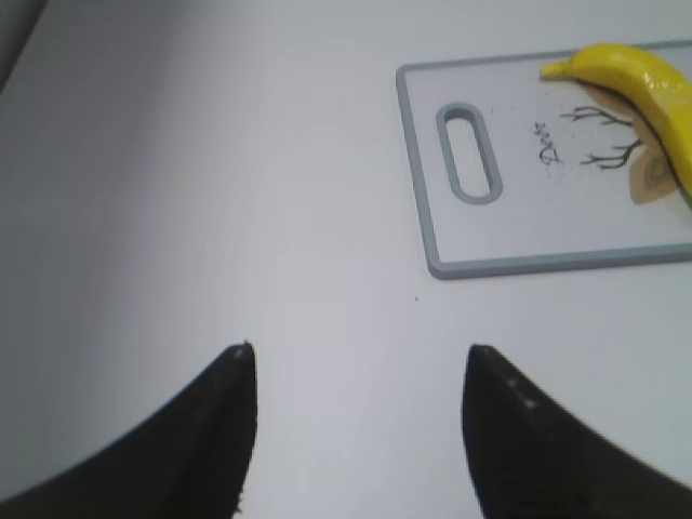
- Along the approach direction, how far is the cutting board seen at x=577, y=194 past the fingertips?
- 0.297 m.
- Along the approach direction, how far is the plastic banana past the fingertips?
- 0.366 m.
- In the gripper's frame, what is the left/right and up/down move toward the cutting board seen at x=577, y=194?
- 0.172 m to the right / 0.035 m down.
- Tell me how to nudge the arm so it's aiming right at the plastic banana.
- 0.229 m to the right / 0.052 m up.
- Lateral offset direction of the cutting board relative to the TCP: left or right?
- Right.
